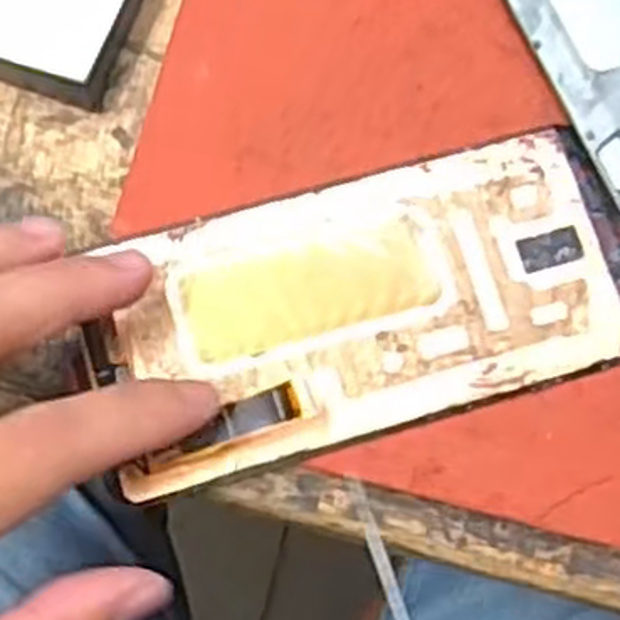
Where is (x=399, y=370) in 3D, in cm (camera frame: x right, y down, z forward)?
(2.4, 1.6, 30.2)

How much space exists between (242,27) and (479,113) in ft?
0.241

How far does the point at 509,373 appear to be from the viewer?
30.3 centimetres

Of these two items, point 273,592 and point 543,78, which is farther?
point 273,592

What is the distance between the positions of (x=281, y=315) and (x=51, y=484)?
0.282ft

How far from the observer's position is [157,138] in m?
0.319

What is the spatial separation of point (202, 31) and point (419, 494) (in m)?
0.147

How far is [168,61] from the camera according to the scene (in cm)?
32.5

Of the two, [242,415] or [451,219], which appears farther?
[451,219]

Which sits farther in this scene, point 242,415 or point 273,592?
point 273,592

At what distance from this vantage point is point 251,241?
12.19 inches

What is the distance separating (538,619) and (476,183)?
26.1 cm

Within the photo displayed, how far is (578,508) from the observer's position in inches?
11.67

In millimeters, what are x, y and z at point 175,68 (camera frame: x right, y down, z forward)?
(-39, -70, 325)

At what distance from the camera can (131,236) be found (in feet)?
1.009

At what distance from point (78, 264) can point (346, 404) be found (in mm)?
81

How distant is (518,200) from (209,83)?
0.310 feet

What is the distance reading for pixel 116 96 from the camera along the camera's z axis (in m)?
0.326

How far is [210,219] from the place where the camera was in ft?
1.023

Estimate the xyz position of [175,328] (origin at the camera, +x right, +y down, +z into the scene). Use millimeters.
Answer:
(-36, 5, 302)

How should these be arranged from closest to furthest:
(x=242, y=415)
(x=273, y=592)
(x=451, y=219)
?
(x=242, y=415) → (x=451, y=219) → (x=273, y=592)

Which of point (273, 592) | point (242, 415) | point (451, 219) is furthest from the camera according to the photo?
point (273, 592)

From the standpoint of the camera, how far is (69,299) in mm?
263
